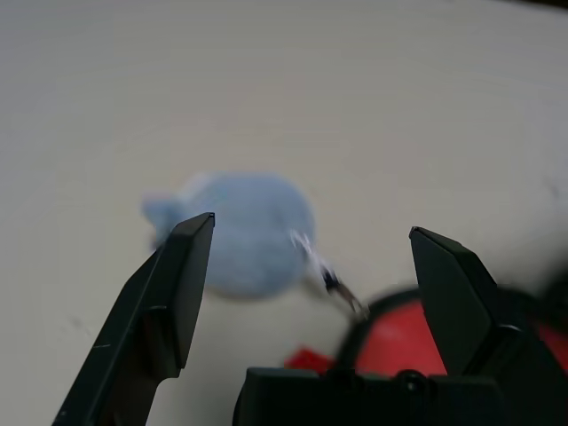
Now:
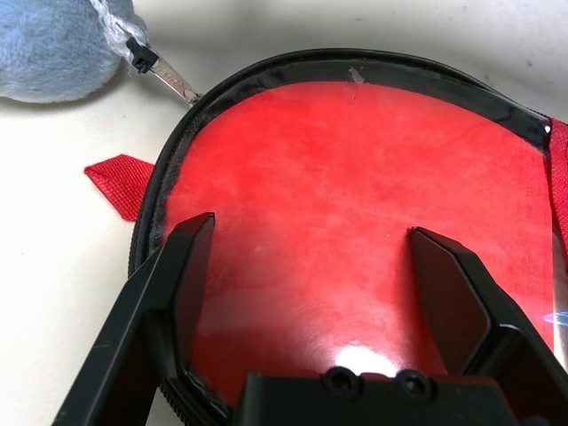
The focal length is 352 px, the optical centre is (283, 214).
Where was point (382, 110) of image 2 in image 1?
hidden
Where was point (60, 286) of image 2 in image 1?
out of view
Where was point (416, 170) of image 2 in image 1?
out of view
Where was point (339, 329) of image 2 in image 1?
out of view
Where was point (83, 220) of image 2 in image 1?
hidden
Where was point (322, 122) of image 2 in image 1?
hidden
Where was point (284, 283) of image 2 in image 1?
out of view
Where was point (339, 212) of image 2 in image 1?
out of view
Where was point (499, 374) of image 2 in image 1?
on the gripper
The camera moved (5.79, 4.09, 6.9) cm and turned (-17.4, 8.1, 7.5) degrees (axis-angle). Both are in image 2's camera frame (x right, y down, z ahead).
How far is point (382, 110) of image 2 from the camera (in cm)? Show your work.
Match in image 1: hidden, so can't triangulate
Estimated depth ≈ 15.2 cm
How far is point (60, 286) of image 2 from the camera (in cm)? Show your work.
Match in image 1: out of view, so can't triangulate
Estimated depth ≈ 13.4 cm
